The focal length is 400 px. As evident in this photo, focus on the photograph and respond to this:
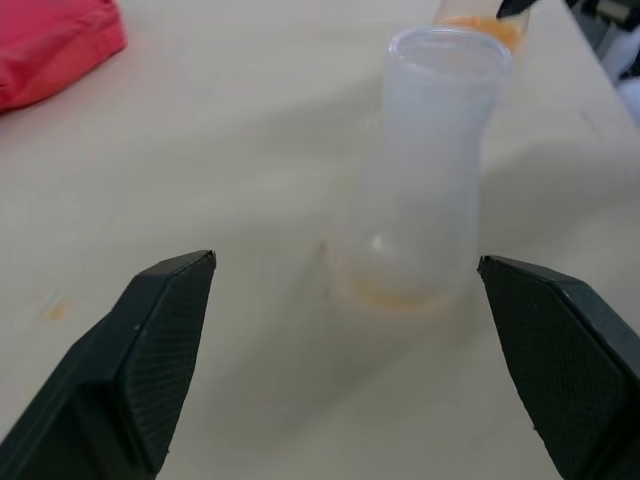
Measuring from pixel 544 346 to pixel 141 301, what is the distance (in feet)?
0.241

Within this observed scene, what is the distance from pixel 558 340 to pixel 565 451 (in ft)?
0.061

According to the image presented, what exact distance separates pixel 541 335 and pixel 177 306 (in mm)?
69

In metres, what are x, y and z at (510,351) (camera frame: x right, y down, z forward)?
(0.042, 0.024, 0.087)

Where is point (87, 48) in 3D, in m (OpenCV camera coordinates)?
(-0.246, -0.205, 0.413)

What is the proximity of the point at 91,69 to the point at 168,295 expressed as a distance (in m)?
0.467

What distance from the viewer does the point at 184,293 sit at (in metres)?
0.078

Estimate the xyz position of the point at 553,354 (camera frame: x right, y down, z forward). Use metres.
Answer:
(0.042, 0.020, 0.071)

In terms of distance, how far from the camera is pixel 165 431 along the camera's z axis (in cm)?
7.0

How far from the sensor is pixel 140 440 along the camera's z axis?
0.062 meters

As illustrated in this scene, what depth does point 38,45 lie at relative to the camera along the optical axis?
1.236 ft

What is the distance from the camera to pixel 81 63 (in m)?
0.408

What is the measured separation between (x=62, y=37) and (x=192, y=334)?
17.74 inches

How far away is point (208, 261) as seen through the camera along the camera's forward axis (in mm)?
97

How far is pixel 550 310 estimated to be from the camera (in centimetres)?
7.2

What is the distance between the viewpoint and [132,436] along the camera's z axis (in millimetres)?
61

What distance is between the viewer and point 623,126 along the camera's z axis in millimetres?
348

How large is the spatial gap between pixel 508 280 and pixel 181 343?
0.072m
